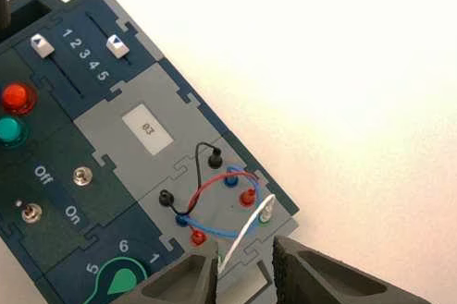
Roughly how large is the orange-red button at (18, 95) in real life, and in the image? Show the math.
Real size ≈ 2.9 cm
Endpoints: (18, 83), (18, 115)
Size in the image = 115 − 83 = 32 px
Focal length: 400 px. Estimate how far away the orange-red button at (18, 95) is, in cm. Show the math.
Depth = focal length × real size ÷ size in the image = 400 × 2.9 ÷ 32 = 36.2 cm
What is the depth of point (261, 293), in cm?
34.6
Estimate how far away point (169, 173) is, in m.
0.36
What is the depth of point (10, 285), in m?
0.41
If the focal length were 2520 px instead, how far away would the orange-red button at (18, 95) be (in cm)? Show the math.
Depth = focal length × real size ÷ size in the image = 2520 × 2.9 ÷ 32 = 228.4 cm
